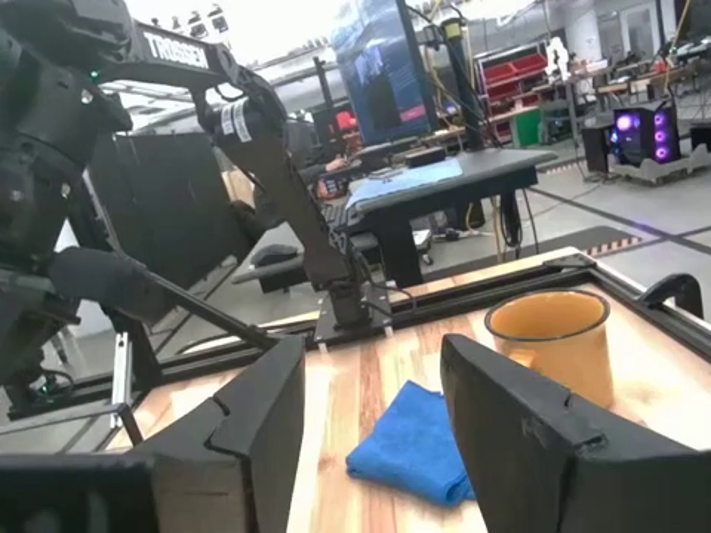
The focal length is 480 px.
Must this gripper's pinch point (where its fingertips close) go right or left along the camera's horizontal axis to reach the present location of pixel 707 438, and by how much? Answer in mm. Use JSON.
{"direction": "right", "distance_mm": 282}

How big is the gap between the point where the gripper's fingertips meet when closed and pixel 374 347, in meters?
0.63

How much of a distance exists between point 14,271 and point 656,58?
585.6cm

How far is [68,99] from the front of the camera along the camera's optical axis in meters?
0.27

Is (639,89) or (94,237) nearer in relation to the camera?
(94,237)

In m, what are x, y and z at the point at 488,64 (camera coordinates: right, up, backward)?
(1.461, 2.241, -5.423)

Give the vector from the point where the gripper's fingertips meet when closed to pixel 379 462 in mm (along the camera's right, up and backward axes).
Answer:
(18, -165, -342)

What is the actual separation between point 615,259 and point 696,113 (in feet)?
8.50

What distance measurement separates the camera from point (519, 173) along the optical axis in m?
1.12

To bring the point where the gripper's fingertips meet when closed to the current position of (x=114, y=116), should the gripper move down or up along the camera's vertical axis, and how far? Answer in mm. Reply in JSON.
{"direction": "up", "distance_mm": 118}

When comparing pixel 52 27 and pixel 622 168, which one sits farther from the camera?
pixel 622 168

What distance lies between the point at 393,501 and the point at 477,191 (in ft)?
2.70

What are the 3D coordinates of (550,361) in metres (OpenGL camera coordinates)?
(0.172, -0.085, -0.436)

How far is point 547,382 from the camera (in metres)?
0.08

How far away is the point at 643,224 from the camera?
11.483 feet

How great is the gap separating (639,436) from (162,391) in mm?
817

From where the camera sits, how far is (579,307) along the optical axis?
49.3 centimetres

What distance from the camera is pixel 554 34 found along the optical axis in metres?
5.27

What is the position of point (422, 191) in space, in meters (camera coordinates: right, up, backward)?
(0.150, 0.168, -1.097)

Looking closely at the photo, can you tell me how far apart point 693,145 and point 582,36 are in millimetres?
1746

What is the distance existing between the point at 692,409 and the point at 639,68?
18.559 ft

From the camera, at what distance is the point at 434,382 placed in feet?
1.95

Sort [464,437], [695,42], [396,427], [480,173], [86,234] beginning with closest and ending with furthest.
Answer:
1. [464,437]
2. [396,427]
3. [86,234]
4. [480,173]
5. [695,42]

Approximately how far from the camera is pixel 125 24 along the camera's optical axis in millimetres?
315

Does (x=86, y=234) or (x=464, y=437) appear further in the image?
(x=86, y=234)

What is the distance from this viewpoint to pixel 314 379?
2.238ft

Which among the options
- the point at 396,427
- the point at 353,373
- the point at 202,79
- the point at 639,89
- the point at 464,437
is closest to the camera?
the point at 464,437
